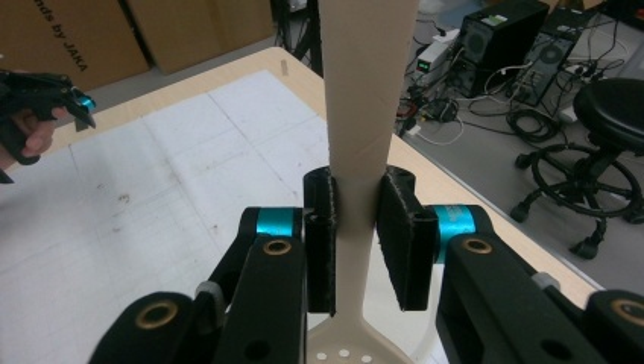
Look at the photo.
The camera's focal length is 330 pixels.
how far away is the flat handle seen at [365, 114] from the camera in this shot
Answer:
7.6 cm
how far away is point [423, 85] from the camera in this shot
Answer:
161.8 cm
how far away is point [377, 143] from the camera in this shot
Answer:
8.2 cm
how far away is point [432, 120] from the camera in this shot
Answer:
152.3 cm
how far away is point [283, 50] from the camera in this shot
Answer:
76.4 cm
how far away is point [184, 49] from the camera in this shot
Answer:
181.8 cm
